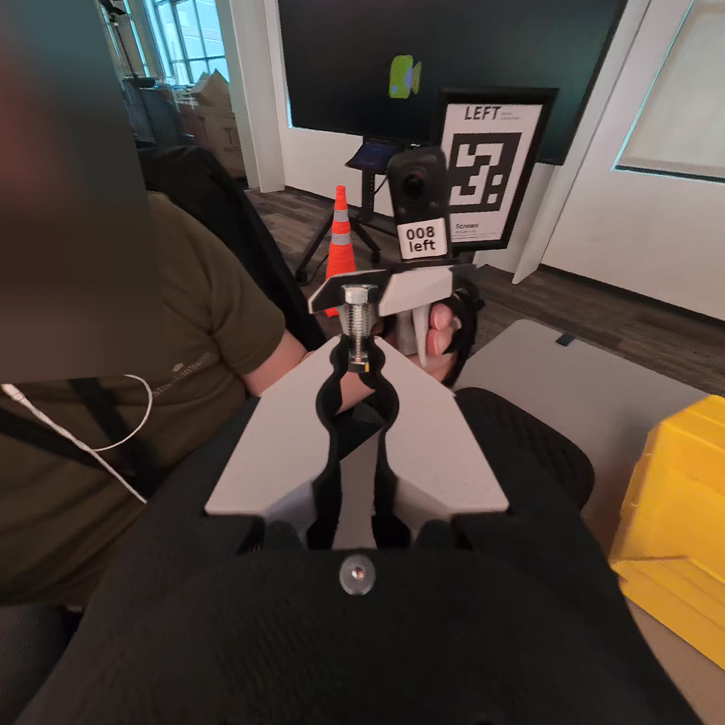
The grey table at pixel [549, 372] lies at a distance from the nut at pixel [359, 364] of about 46.4 centimetres.
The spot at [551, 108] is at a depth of 60.2 centimetres.
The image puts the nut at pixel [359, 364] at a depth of 13.8 centimetres.
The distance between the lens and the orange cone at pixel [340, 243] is 174.5 centimetres.
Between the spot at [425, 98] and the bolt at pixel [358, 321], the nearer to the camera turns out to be the bolt at pixel [358, 321].
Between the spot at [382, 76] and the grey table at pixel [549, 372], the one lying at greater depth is the spot at [382, 76].
